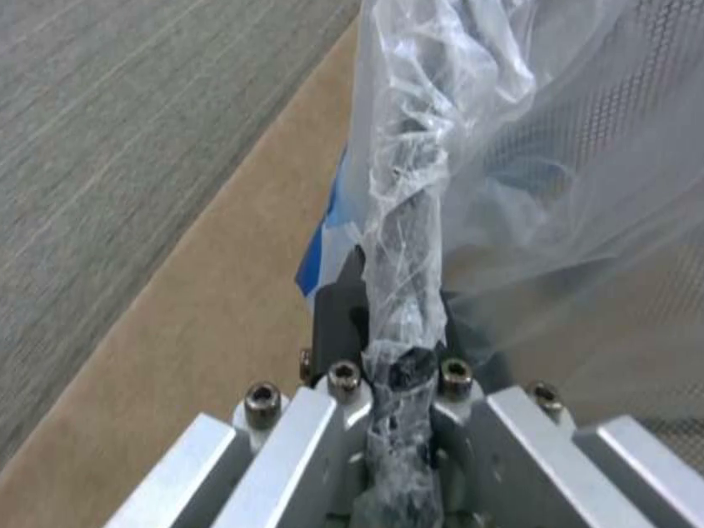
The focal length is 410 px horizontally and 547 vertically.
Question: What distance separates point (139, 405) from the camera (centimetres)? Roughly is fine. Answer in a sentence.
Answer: In camera coordinates, point (139, 405) has a depth of 43 cm.

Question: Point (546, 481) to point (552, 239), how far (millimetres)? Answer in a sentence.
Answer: The vector from point (546, 481) to point (552, 239) has a length of 159 mm.

